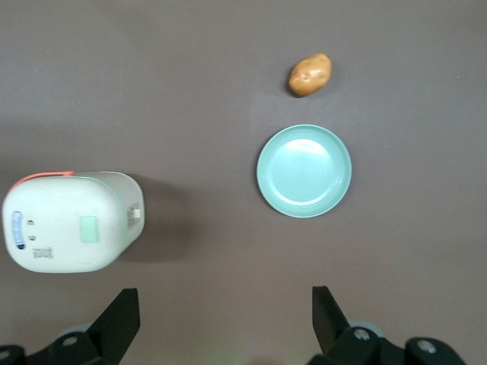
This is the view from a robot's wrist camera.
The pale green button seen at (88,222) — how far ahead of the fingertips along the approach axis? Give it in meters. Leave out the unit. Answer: 0.309
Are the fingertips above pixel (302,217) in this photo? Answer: no
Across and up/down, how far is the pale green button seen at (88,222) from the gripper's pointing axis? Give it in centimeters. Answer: 24.6 left, 5.0 down
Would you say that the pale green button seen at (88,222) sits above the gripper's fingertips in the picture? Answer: yes
